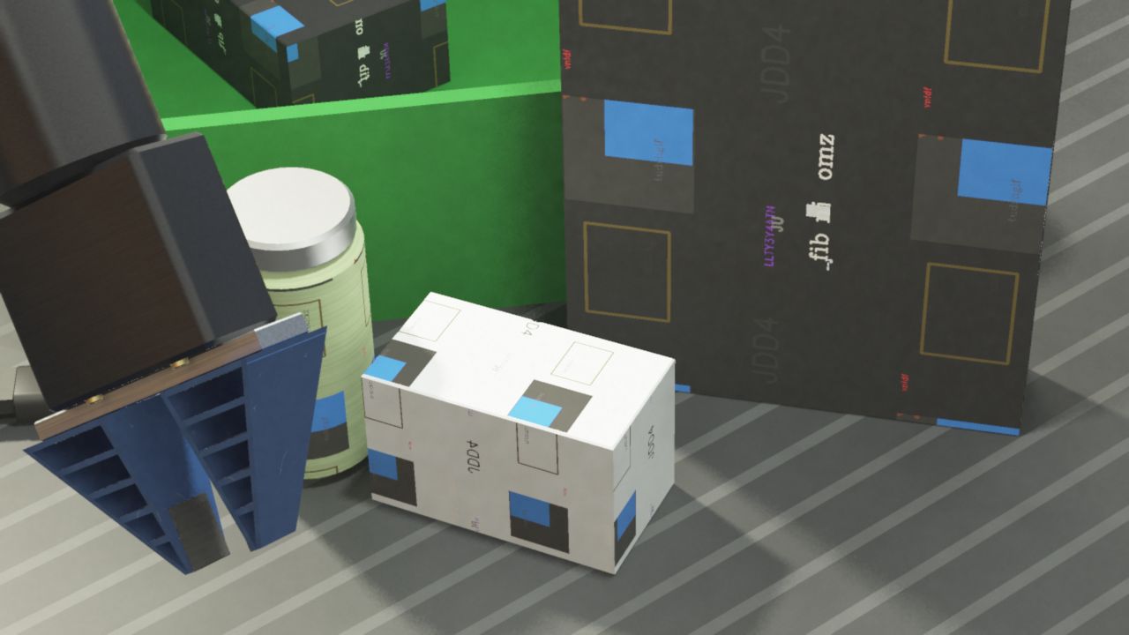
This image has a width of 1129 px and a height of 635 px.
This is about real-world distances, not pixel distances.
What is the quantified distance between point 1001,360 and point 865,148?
12.2 centimetres

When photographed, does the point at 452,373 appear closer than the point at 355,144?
Yes

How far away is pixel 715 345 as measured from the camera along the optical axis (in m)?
1.141

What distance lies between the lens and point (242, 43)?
1.333 m

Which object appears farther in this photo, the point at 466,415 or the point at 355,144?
the point at 355,144

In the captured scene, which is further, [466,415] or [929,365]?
[929,365]

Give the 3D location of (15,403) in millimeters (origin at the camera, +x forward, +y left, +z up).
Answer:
(1145, 249, -39)

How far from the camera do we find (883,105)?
1043mm

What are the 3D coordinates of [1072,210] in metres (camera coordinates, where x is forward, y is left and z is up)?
(1.268, -0.255, 0.054)

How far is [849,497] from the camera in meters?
1.104

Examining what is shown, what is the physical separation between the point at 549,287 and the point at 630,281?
91mm

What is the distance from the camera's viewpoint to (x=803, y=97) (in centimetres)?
104.9

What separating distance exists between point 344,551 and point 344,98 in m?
0.327

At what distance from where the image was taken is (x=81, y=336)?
2.269ft

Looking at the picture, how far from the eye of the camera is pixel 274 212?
1.056 m

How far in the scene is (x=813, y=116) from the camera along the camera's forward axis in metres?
1.054

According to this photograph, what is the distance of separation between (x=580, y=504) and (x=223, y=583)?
6.15 inches
